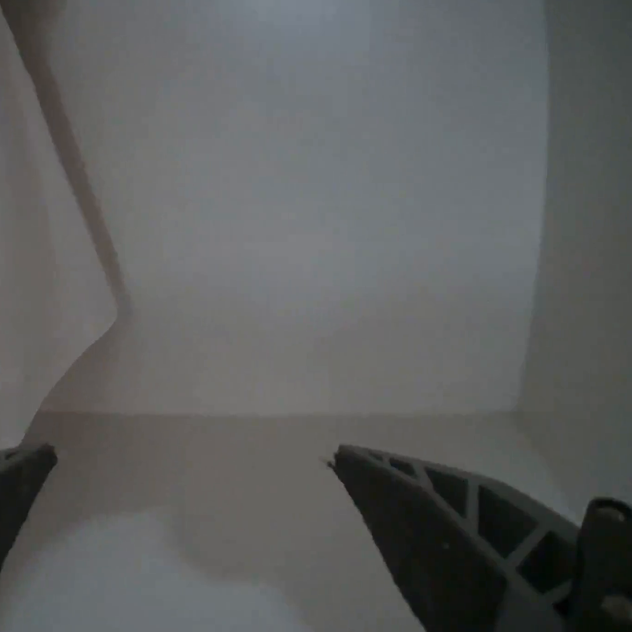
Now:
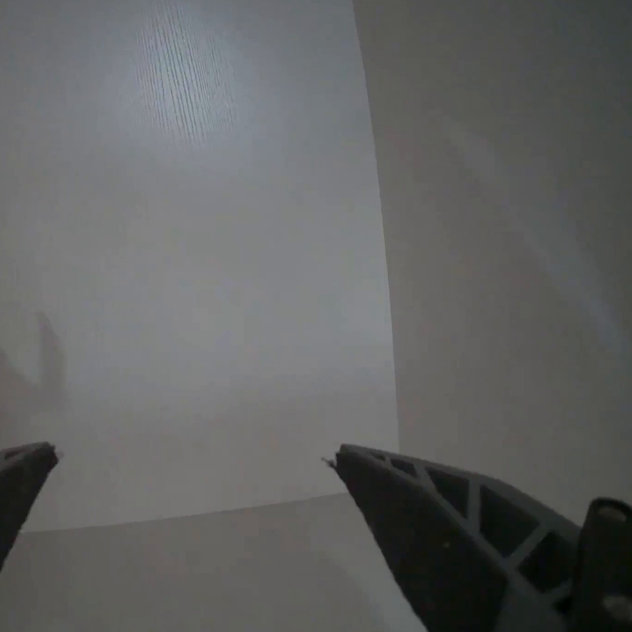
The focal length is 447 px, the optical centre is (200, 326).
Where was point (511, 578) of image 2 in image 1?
on the gripper
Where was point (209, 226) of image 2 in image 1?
[350, 118]
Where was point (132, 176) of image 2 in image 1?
[271, 57]
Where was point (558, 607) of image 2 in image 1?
on the gripper
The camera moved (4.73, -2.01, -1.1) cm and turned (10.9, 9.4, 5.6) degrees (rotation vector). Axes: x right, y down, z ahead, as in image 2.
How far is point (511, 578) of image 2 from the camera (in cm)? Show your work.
In image 1: it moves with the camera, so can't triangulate
Estimated depth ≈ 5.7 cm
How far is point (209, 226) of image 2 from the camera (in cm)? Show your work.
In image 1: (350, 118)
Lens distortion: too large to triangulate
Estimated depth ≈ 48.3 cm
